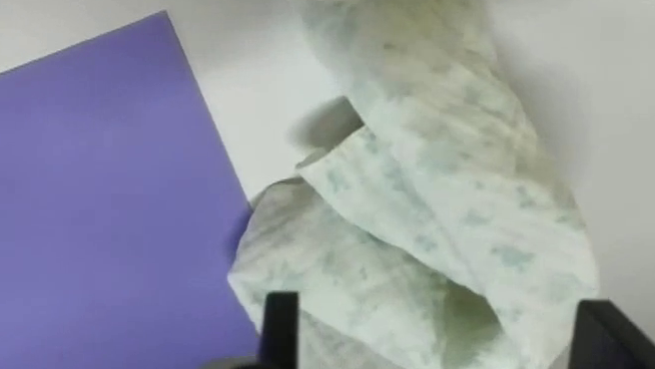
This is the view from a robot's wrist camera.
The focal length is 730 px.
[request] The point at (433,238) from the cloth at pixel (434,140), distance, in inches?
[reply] 1.7 inches.
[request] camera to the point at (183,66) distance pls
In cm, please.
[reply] 30.5 centimeters.
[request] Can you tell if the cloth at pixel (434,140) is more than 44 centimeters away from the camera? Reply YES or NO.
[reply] NO.
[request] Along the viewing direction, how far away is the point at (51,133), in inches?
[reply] 11.7 inches.
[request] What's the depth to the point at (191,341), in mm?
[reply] 331 millimeters.
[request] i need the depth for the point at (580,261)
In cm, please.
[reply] 27.6 centimeters.
